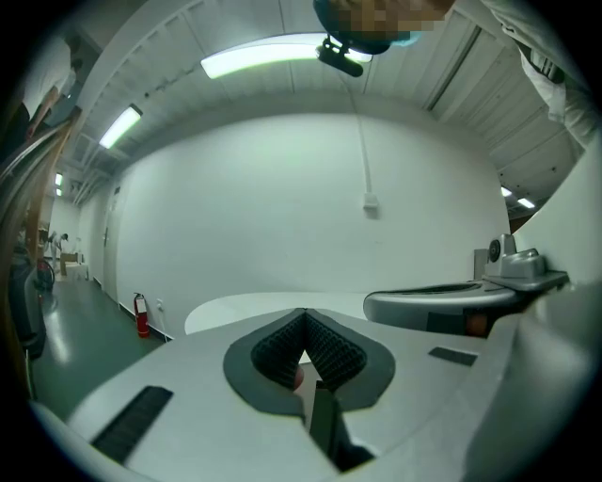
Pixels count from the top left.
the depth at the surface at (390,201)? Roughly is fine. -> About 87 cm.
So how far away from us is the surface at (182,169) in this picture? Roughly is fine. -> About 105 cm.
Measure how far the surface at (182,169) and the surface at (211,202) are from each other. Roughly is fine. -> About 62 cm.
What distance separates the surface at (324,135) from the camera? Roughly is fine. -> About 96 cm.
